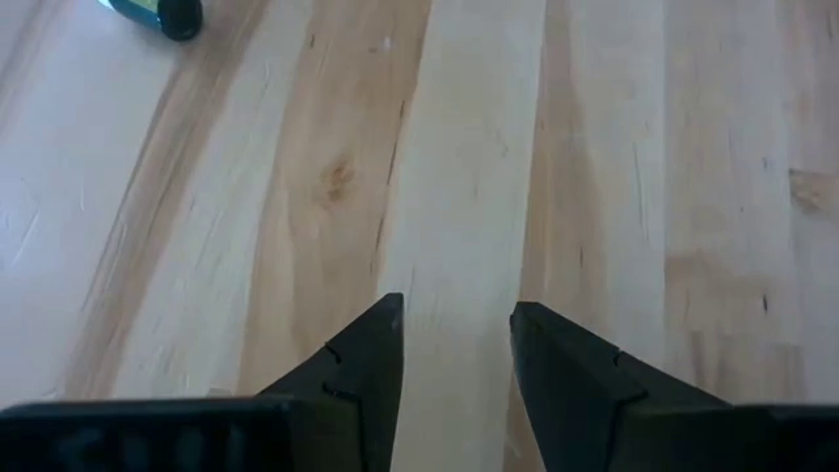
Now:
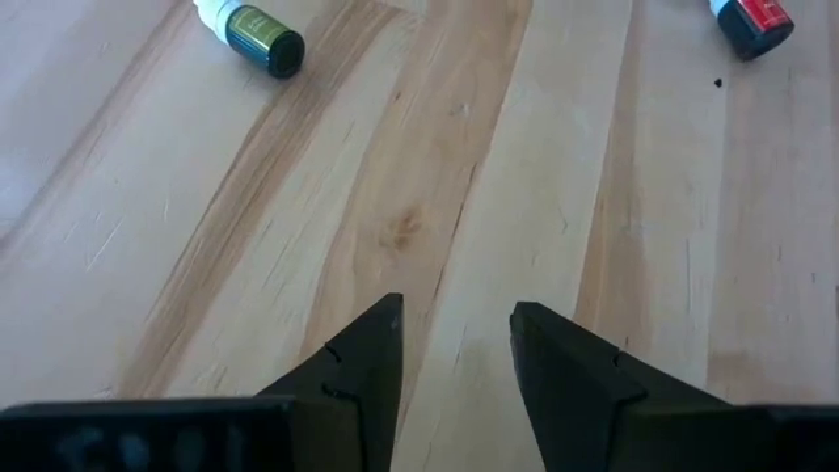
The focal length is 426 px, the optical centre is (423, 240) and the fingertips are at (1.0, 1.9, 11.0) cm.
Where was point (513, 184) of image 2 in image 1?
[446, 115]
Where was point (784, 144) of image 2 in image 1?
[725, 29]
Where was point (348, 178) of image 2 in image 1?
[270, 136]
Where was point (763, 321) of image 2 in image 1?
[717, 217]
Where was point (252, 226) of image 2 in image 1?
[177, 201]
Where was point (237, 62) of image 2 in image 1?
[130, 28]
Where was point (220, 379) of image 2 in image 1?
[167, 367]
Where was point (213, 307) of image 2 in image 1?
[148, 294]
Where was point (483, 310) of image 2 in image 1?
[430, 251]
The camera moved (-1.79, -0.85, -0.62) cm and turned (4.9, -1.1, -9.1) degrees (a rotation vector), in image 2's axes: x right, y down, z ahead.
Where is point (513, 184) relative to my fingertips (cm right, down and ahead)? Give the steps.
Same point in image 1: (446, 115)
Lens distortion: small
Corrected for the turn = (446, 115) rotated by (-4.9, 1.1, 9.1) degrees = (470, 159)
Parallax in x = 470 − 513 = -43 px
Pixels from centre = 470 − 423 = 47 px
Depth = (focal length × move right − pixels from centre × move ahead) / parallax = (426 × (-1.79) − 47 × (-0.62)) / (-43) = (-762.54 − (-29.14)) / (-43) = -733.4 / (-43) = 17.1 cm
Right of the camera = (x − centre x) × depth / focal length = (513 − 423) × 17.1 / 426 = 3.6 cm
Down from the camera = (y − centre y) × depth / focal length = (184 − 240) × 17.1 / 426 = -2.2 cm
Offset = (right, down, depth) − fingertips = (3.6, -2.2, 17.1) − (1.0, 1.9, 11.0) = (2.6, -4.1, 6.1) cm
Between the fingers? no
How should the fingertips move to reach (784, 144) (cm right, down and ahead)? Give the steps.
Same point in image 1: (725, 29)
Lens distortion: small
Corrected for the turn = (725, 29) rotated by (-4.9, 1.1, 9.1) degrees = (754, 119)
Parallax in x = 754 − 784 = -30 px
Pixels from centre = 754 − 423 = 331 px
Depth = (focal length × move right − pixels from centre × move ahead) / parallax = (426 × (-1.79) − 331 × (-0.62)) / (-30) = (-762.54 − (-205.22)) / (-30) = -557.32 / (-30) = 18.6 cm
Right of the camera ≈ 16.0 cm
Down from the camera ≈ -4.3 cm
Offset = (right, down, depth) − fingertips = (16.0, -4.3, 18.6) − (1.0, 1.9, 11.0) = (15.0, -6.2, 7.6) cm
Between the fingers? no
